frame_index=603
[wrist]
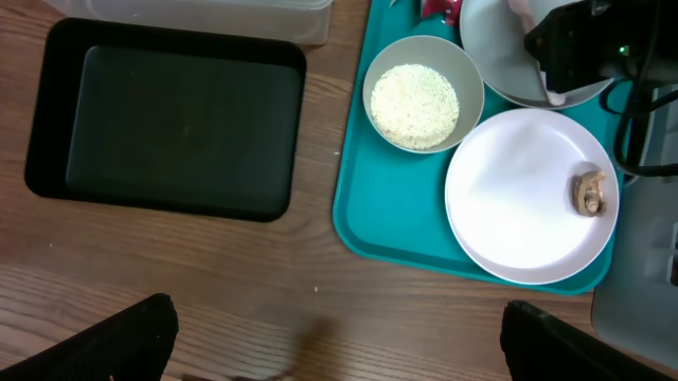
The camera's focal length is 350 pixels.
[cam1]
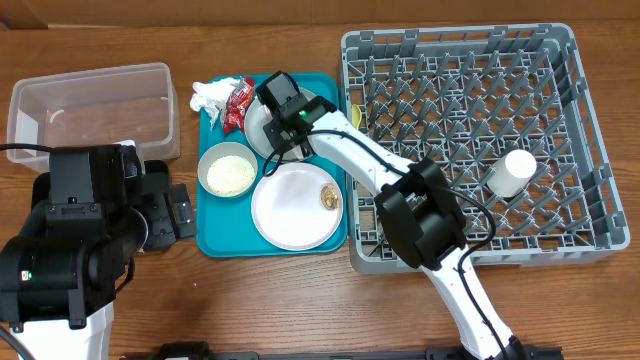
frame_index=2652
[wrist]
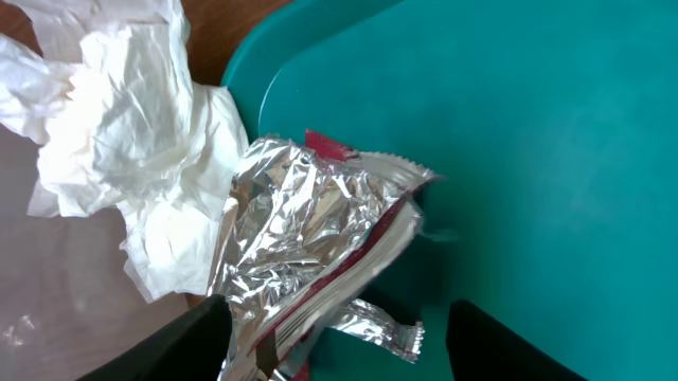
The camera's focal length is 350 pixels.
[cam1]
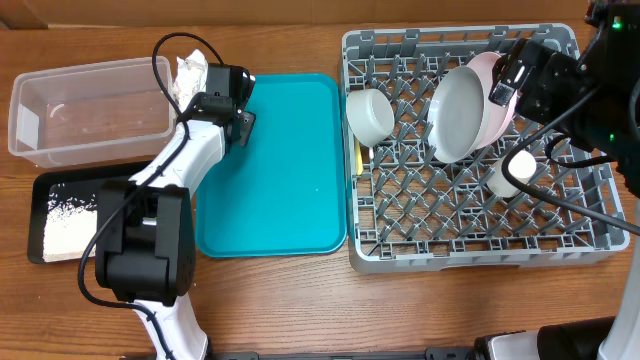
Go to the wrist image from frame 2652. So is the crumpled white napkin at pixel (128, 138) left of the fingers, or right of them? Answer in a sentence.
Relative to the end effector, the crumpled white napkin at pixel (128, 138) falls on the left.
